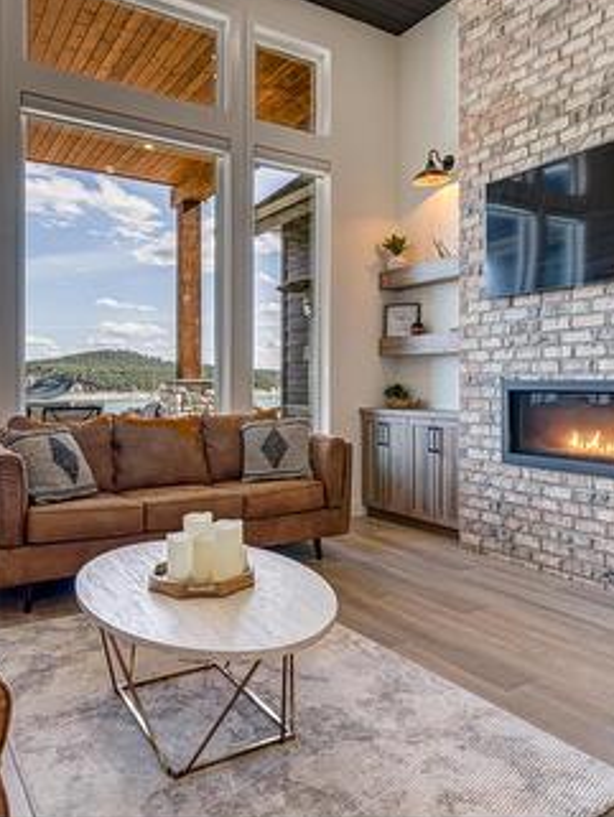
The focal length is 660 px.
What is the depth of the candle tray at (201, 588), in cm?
193.0
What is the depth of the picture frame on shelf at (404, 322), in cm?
510.5
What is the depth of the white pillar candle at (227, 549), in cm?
198.9
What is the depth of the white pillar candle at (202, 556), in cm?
196.1
